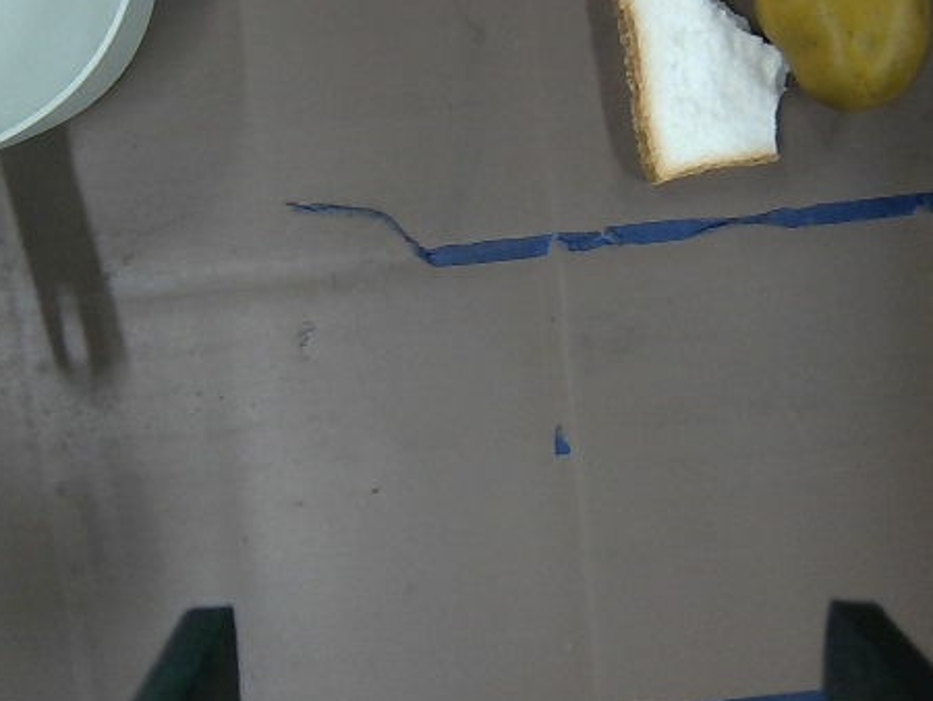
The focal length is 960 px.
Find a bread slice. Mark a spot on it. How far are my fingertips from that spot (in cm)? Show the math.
Where the fingertips would meet: at (527, 627), depth: about 16.0 cm
Bread slice: at (703, 77), depth: about 43.1 cm
Forward = object depth - fingertip depth = 43.1 - 16.0 = 27.1 cm
Right of the fingertips: about 9.9 cm
Down from the fingertips: about -14.8 cm
Straight-line distance = sqrt(forward^2 + right^2 + down^2) = sqrt(27.1^2 + 9.9^2 + (-14.8)^2) = 32.4 cm
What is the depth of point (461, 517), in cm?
46.7
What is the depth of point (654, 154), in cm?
43.3
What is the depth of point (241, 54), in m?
0.443
